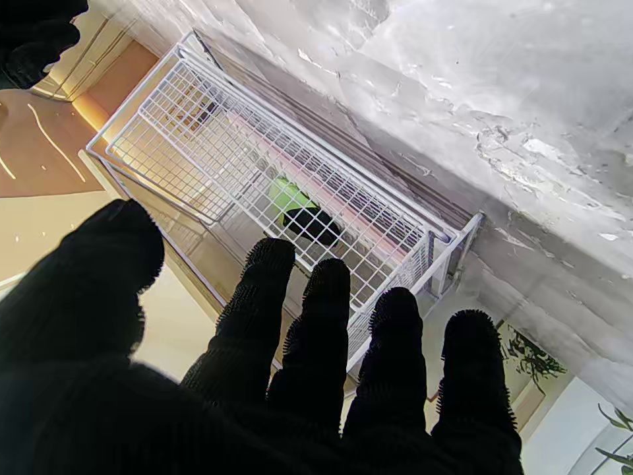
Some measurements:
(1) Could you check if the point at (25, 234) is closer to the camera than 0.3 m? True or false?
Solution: false
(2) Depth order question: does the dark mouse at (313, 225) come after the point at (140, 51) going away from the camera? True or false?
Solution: false
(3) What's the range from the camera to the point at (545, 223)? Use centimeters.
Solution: 19.7 cm
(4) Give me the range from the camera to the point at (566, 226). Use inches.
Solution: 7.3 in
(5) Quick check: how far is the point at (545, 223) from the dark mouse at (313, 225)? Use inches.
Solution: 10.4 in
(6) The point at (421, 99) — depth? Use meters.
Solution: 0.187 m
